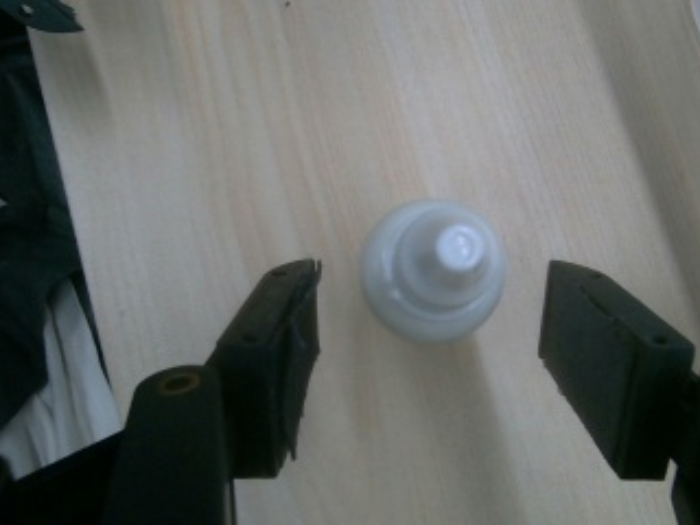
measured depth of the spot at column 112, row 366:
6.0 inches
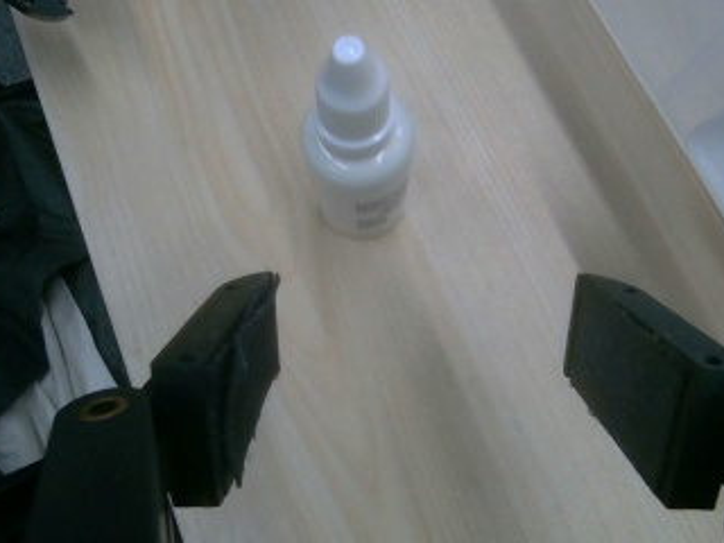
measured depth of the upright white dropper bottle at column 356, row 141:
4.8 inches
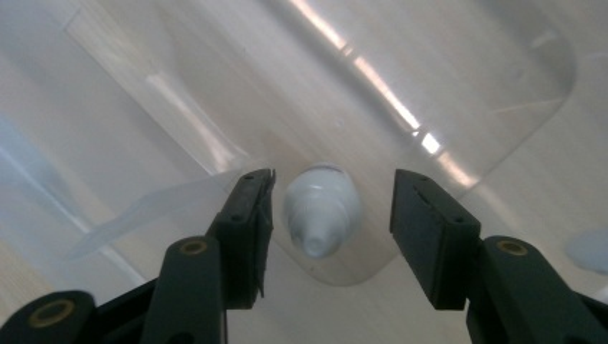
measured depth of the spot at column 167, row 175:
6.9 inches
